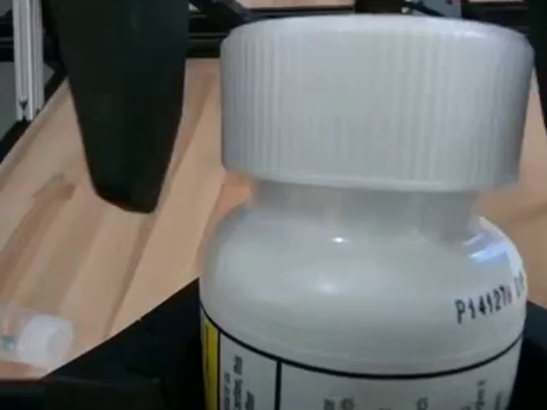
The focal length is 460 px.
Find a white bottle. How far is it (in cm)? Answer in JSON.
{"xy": [363, 286], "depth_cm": 5.6}
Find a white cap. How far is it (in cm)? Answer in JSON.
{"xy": [375, 100], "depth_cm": 5.4}
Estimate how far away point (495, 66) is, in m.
0.06
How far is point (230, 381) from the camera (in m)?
0.06
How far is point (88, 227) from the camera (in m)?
0.38
